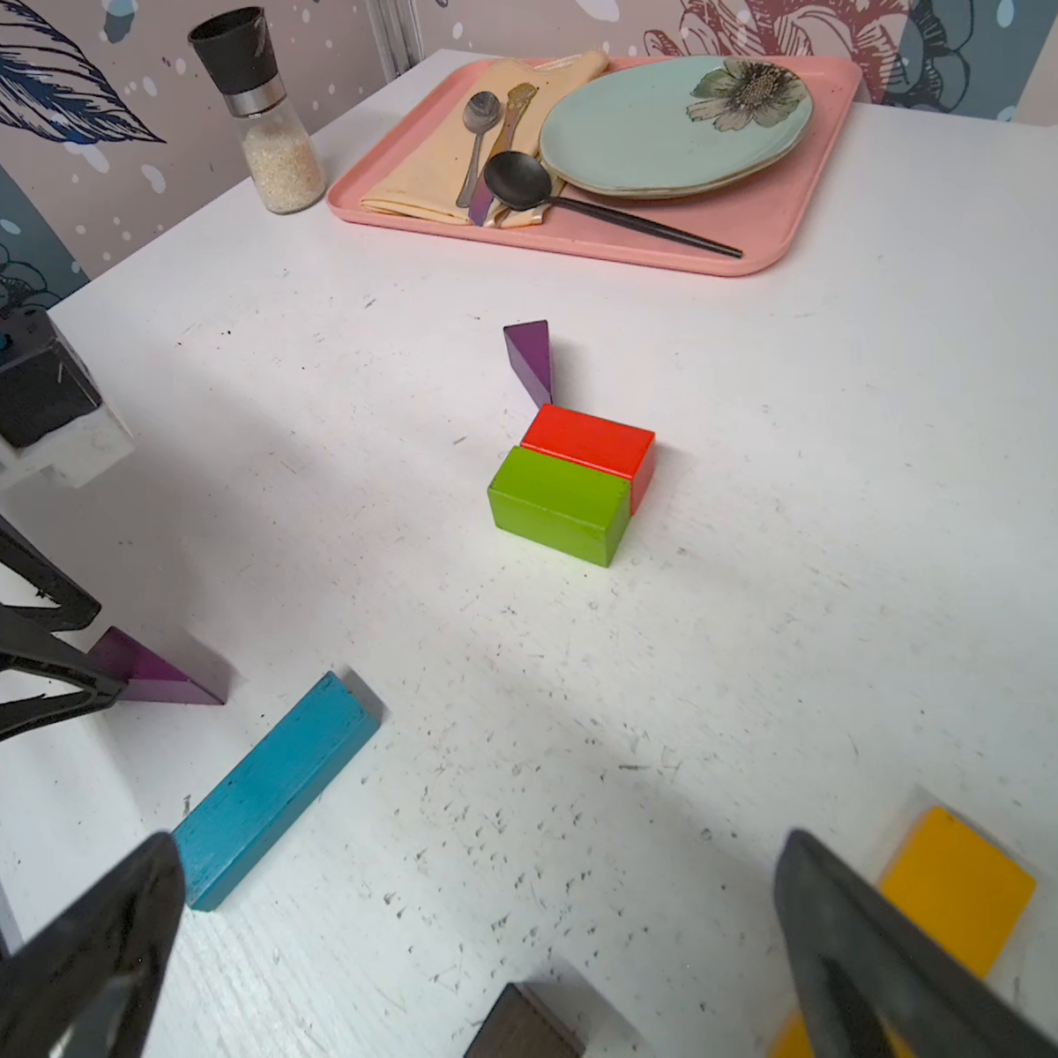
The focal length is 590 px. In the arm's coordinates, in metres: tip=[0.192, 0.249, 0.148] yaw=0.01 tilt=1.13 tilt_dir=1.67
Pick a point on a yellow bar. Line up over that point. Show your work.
Yellow bar: at (957, 893)
Going straight down, the gripper lands at: (551, 945)
Error right in the image ≈ 0.124 m
Error up in the image ≈ 0.011 m
Image right, in the arm's axes = (cos(yaw), sin(yaw)) = (cos(0.01), sin(0.01)) = (1.000, 0.010)
Image up, in the arm's axes = (-sin(yaw), cos(yaw)) = (-0.010, 1.000)
Move = error right * image right + error up * image up = 0.124 * (1.000, 0.010) + 0.011 * (-0.010, 1.000) = (0.124, 0.012) m
New position = tip + move = (0.192, 0.249) + (0.124, 0.012) = (0.316, 0.261) m
Length of the move = sqrt(0.124^2 + 0.012^2) = 0.125 m
Lined up to begin with (within 0.02 m)? 0.125 >= 0.02, so no
